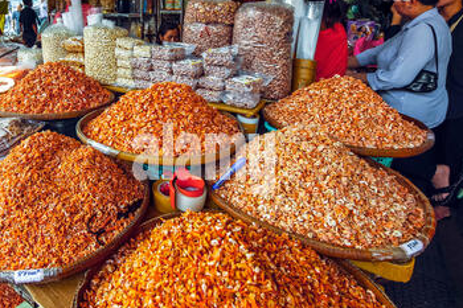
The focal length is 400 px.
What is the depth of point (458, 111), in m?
2.75
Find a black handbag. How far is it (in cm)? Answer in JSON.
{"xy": [426, 76], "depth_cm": 222.2}
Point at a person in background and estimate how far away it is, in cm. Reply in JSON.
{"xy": [409, 64], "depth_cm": 218.2}
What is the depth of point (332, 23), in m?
2.51
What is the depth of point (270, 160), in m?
1.61
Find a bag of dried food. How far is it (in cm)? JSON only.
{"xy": [266, 44], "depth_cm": 214.0}
